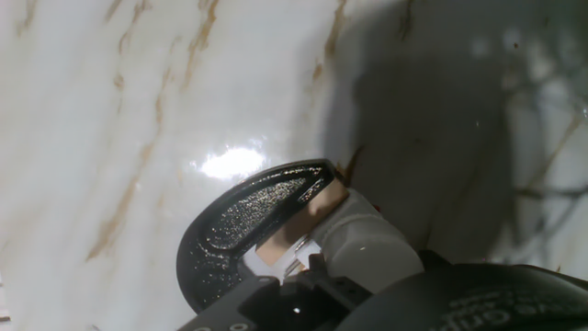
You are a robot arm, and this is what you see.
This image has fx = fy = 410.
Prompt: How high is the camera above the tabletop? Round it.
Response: 30 centimeters

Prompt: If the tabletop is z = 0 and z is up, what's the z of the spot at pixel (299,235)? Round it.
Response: 2 centimeters

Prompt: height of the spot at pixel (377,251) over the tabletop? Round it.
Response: 12 centimeters

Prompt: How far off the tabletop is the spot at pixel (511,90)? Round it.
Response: 0 centimeters

